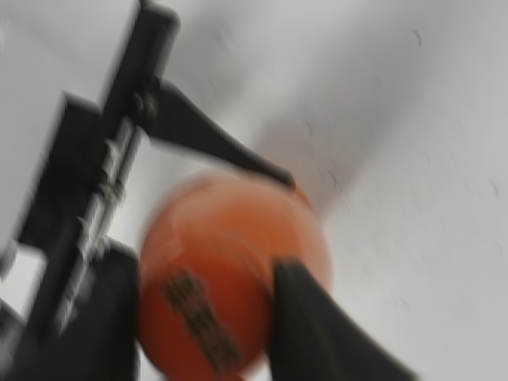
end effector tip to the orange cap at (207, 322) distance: 0.8 cm.
